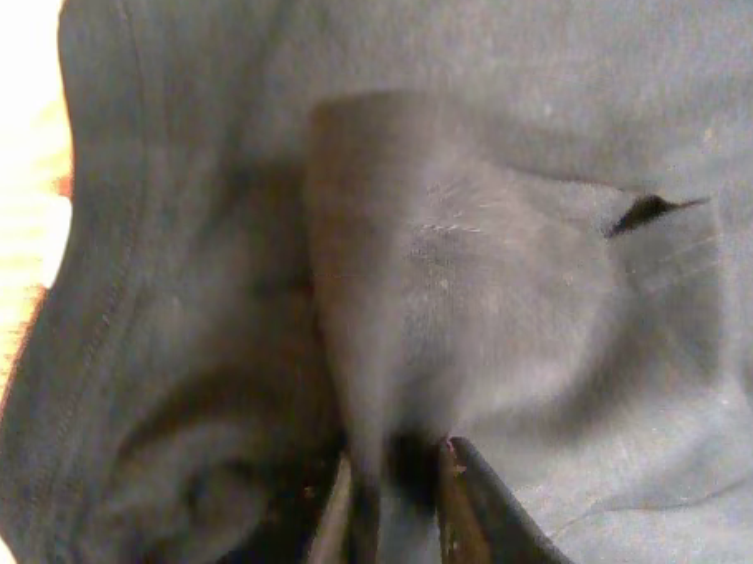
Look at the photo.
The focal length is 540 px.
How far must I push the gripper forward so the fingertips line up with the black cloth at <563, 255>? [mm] Estimated 107 millimetres.
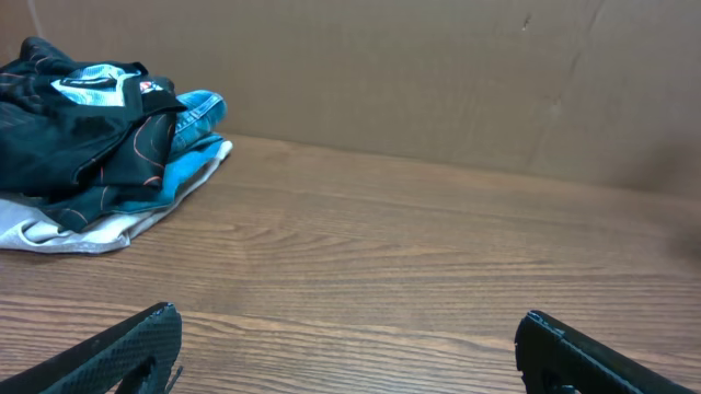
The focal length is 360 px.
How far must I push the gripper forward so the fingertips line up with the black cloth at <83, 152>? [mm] Estimated 227 millimetres.
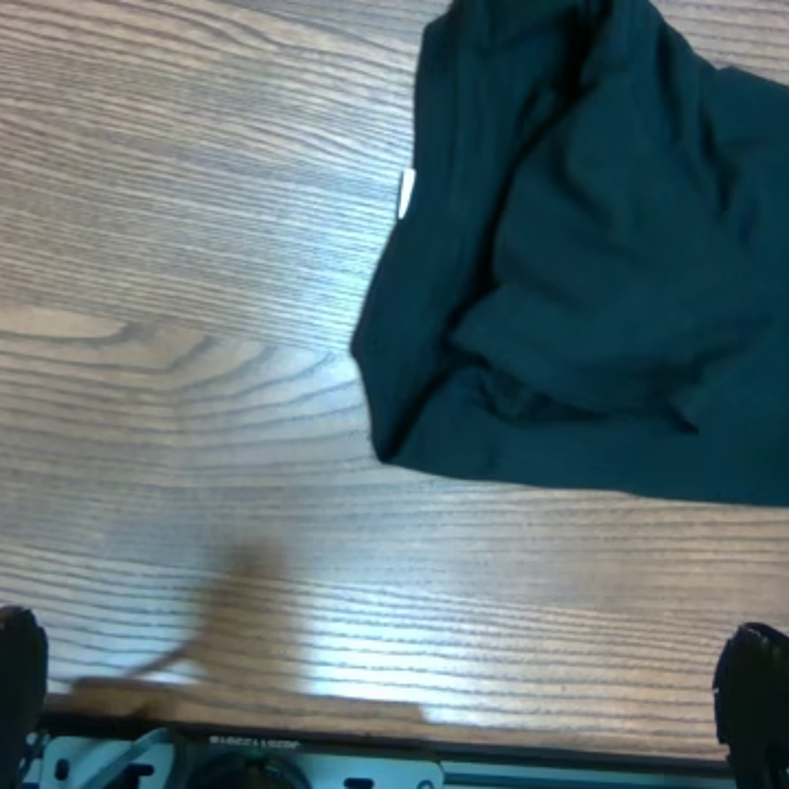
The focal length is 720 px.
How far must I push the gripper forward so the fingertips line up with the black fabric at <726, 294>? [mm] Estimated 299 millimetres.
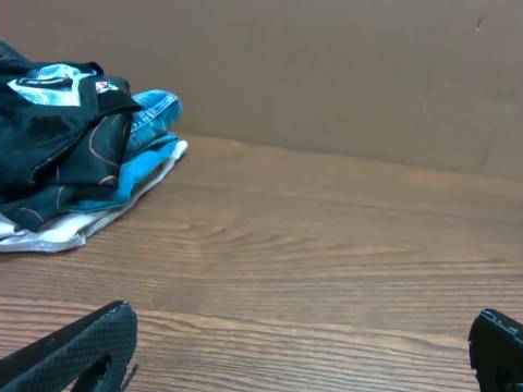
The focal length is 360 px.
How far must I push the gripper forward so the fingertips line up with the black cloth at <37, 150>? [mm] Estimated 227 millimetres.
